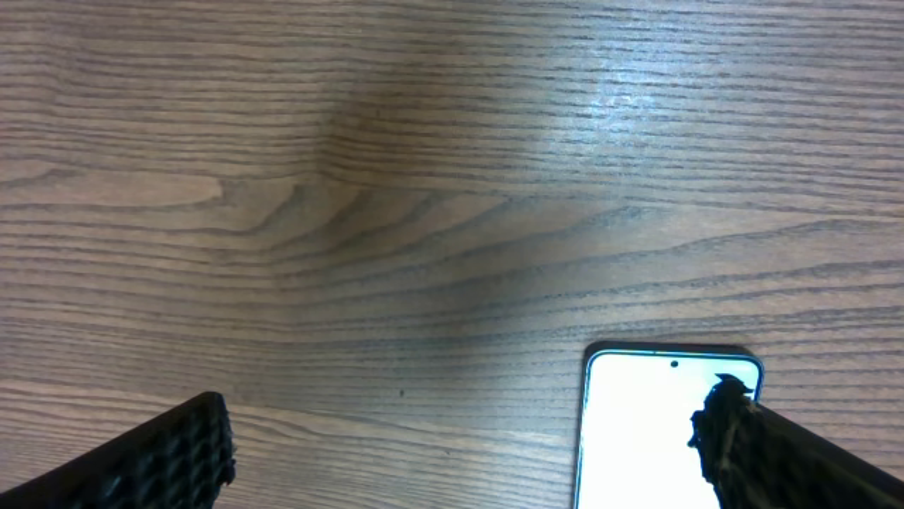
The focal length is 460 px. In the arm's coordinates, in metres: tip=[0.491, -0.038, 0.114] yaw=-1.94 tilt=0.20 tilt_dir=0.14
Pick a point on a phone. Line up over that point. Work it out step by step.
Phone: pixel (647, 381)
Spot straight below the gripper: (477, 258)
Gap right in the picture ~ 0.081 m
Gap up in the picture ~ -0.054 m
Picture right, in the arm's axes = (cos(yaw), sin(yaw)) = (cos(-1.94), sin(-1.94)) = (-0.361, -0.933)
Picture up, in the arm's axes = (-sin(yaw), cos(yaw)) = (0.933, -0.361)
Move = gap right * picture right + gap up * picture up = 0.081 * (-0.361, -0.933) + (-0.054) * (0.933, -0.361) = (-0.080, -0.056) m
New position = tip + move = (0.491, -0.038) + (-0.080, -0.056) = (0.411, -0.094) m
Length of the move = sqrt((-0.080)**2 + (-0.056)**2) = 0.098 m
Lined up before the move (within 0.02 m)? 0.098 >= 0.02, so no
